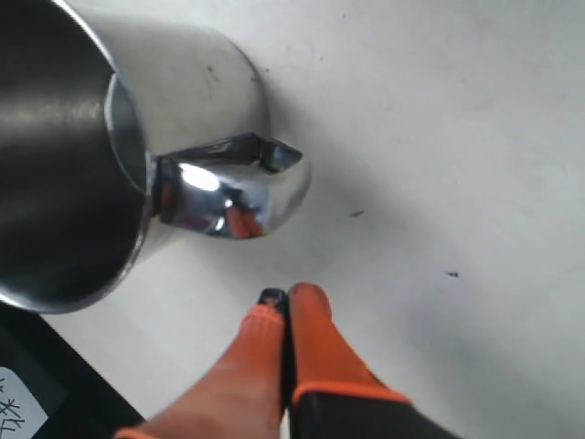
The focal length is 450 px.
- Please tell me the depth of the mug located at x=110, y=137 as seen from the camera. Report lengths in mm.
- 191 mm.
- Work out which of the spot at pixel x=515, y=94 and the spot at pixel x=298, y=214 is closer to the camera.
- The spot at pixel x=515, y=94.
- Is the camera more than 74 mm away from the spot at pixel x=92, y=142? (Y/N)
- Y.
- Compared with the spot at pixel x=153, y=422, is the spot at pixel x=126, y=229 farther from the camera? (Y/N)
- Y.
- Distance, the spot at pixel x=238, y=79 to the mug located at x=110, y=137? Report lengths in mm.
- 73 mm.
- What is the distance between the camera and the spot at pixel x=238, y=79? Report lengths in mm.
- 149 mm.
